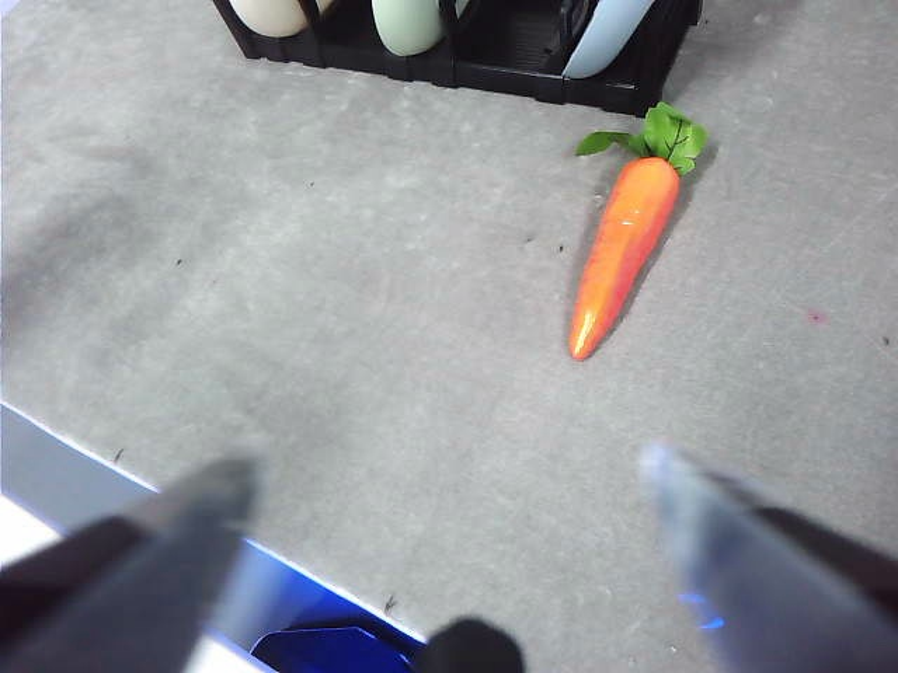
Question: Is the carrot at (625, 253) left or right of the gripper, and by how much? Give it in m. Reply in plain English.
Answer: Centering the tool tip on the carrot at (625, 253) calls for a sideways translation of 0.102 metres to the right.

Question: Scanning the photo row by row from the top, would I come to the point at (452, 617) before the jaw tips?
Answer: No.

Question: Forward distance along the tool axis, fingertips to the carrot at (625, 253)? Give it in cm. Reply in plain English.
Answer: To be level with the carrot at (625, 253), the gripper must still advance 26.4 centimetres.

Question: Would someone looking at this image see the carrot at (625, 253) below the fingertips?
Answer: No.

